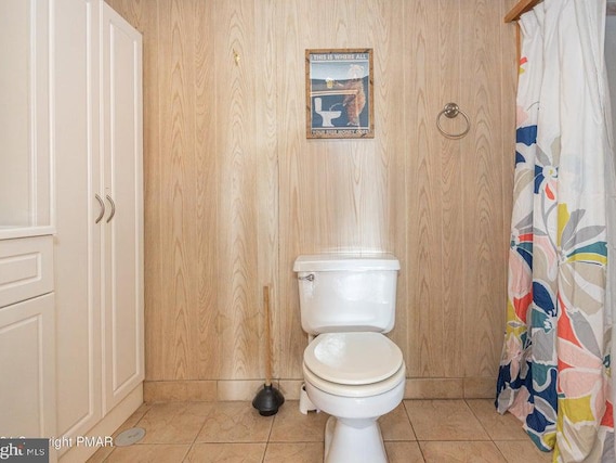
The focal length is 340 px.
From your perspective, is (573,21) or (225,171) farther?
(225,171)

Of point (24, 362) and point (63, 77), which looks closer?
point (24, 362)

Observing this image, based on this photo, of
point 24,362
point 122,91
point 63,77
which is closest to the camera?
point 24,362

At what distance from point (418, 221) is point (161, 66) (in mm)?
1589

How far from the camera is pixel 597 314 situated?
1.21 m

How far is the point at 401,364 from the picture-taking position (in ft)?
3.98

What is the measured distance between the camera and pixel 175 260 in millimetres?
1839

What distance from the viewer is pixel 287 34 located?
1792mm

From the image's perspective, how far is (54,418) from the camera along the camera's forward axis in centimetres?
119

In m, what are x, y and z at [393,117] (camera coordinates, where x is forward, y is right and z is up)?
(1.78, 0.46, 0.60)

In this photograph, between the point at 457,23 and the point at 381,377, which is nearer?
the point at 381,377

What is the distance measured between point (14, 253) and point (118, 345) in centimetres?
70

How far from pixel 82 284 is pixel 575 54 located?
6.95ft

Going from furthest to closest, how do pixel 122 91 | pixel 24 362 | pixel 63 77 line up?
1. pixel 122 91
2. pixel 63 77
3. pixel 24 362

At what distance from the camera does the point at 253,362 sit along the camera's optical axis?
5.99ft

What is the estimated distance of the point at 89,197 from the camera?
1.39 metres

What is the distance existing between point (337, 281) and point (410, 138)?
2.82ft

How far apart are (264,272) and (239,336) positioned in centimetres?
37

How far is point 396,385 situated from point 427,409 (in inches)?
29.3

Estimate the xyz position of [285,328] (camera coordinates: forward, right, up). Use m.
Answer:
(1.82, -0.12, -0.52)

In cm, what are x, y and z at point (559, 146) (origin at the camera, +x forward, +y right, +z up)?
(139, 106, 36)

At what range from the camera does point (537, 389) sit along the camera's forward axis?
1.47 meters

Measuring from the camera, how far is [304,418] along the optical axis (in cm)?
165
